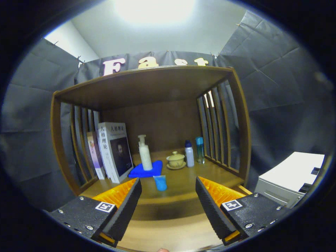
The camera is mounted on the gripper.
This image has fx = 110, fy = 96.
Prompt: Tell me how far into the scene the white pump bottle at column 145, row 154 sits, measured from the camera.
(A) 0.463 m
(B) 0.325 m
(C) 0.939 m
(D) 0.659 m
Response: (A) 0.463 m

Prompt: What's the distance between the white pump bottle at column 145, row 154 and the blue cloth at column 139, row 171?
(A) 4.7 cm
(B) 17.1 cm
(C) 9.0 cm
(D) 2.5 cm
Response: (C) 9.0 cm

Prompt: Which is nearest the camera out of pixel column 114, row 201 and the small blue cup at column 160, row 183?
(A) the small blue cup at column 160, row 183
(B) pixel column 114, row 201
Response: (B) pixel column 114, row 201

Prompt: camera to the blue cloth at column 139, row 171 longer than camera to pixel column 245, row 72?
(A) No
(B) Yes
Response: (A) No

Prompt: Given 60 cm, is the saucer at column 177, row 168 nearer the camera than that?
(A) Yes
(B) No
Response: (A) Yes

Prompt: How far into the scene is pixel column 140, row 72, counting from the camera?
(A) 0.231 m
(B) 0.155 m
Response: (A) 0.231 m

